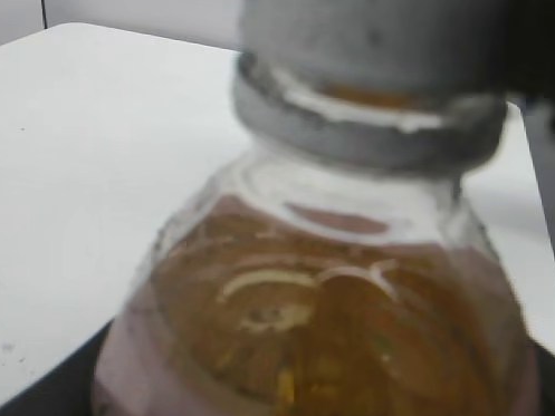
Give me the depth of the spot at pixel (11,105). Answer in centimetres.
48.4
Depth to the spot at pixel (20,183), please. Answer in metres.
0.378
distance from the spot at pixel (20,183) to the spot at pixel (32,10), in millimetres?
452
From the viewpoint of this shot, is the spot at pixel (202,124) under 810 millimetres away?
Yes
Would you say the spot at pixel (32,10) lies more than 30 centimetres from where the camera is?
Yes
